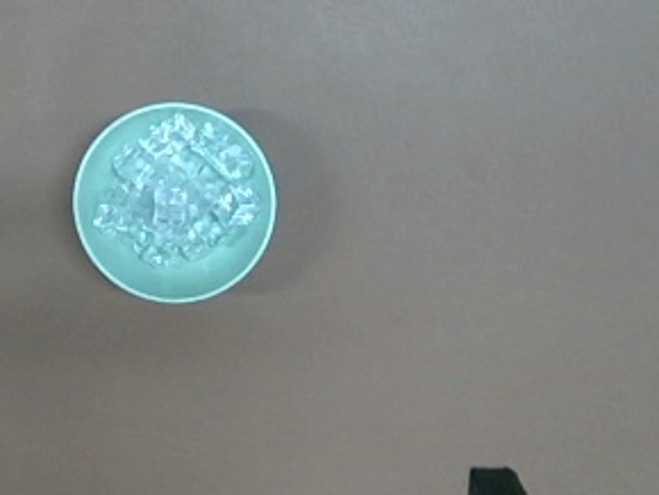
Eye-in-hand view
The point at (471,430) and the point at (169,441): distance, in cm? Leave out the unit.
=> 22.7
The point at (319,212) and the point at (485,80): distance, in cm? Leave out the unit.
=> 15.3
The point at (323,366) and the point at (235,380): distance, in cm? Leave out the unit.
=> 6.6
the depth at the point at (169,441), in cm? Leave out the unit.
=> 66.6
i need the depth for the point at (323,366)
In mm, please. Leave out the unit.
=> 664
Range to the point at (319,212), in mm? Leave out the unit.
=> 642
